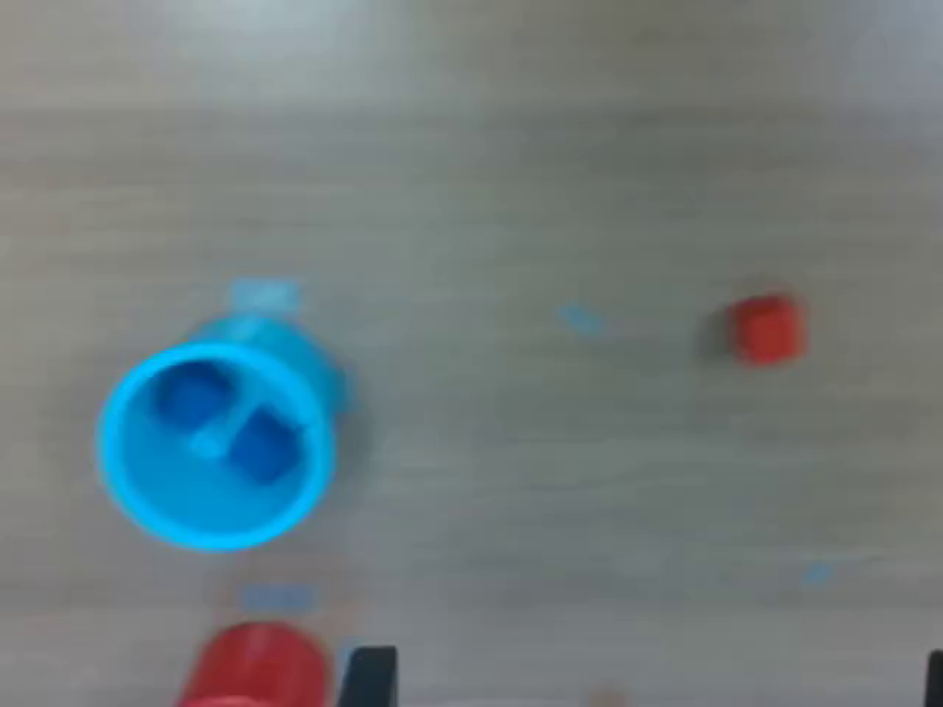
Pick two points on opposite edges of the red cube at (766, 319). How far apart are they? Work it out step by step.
True size ≈ 3.6 cm
Opposite edges: (763, 294), (773, 363)
Apparent size = √((773 − 763)² + (363 − 294)²) = 70 px
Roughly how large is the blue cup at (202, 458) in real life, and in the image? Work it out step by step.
True size ≈ 11.7 cm
Opposite edges: (138, 523), (316, 345)
Apparent size = √((316 − 138)² + (523 − 345)²) = 252 px
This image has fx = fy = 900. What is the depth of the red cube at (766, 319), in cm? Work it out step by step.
Distance from the camera = focal length × true size ÷ apparent size = 900 × 3.6 ÷ 70 = 46.3 cm
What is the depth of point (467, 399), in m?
0.47
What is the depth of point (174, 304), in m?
0.45
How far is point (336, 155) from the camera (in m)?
0.43
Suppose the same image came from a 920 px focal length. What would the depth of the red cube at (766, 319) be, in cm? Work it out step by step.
Distance from the camera = focal length × true size ÷ apparent size = 920 × 3.6 ÷ 70 = 47.3 cm
